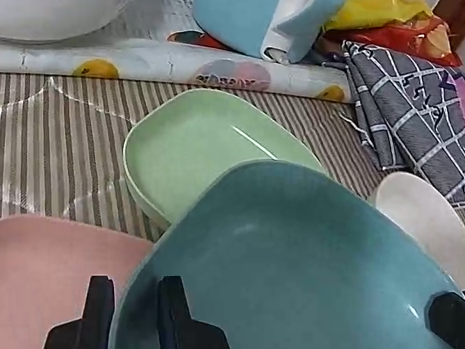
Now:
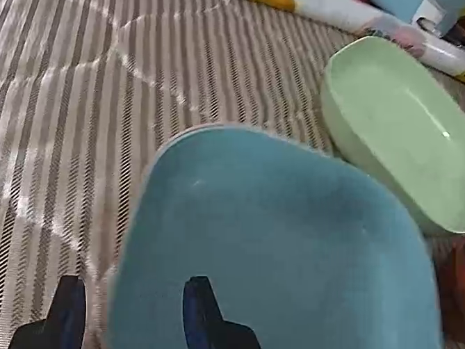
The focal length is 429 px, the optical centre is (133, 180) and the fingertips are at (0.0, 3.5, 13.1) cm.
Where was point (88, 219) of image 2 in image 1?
out of view
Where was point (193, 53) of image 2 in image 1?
[11, 145]
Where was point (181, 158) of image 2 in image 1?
out of view
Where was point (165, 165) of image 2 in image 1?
out of view
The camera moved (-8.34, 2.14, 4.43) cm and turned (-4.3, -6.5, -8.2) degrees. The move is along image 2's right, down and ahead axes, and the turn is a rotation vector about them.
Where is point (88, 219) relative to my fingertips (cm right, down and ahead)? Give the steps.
In image 1: out of view, so can't triangulate
Depth ~ 18.1 cm
Right of the camera = (x - centre x) * depth / focal length = (88 - 133) * 18.1 / 429 = -1.9 cm
Down from the camera = (y - centre y) * depth / focal length = (219 - 180) * 18.1 / 429 = 1.6 cm
Offset = (right, down, depth) - fingertips = (-1.9, 1.6, 18.1) - (0.0, 3.5, 13.1) = (-1.9, -1.9, 5.0) cm
If I closed now, would that point be between the fingertips? no
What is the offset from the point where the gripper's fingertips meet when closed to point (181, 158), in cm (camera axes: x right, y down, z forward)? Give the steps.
In image 1: out of view, so can't triangulate
Depth ~ 18.0 cm
Right of the camera = (x - centre x) * depth / focal length = (181 - 133) * 18.0 / 429 = 2.0 cm
Down from the camera = (y - centre y) * depth / focal length = (158 - 180) * 18.0 / 429 = -0.9 cm
Offset = (right, down, depth) - fingertips = (2.0, -0.9, 18.0) - (0.0, 3.5, 13.1) = (2.0, -4.4, 4.9) cm
If I closed now, would that point be between the fingertips? no
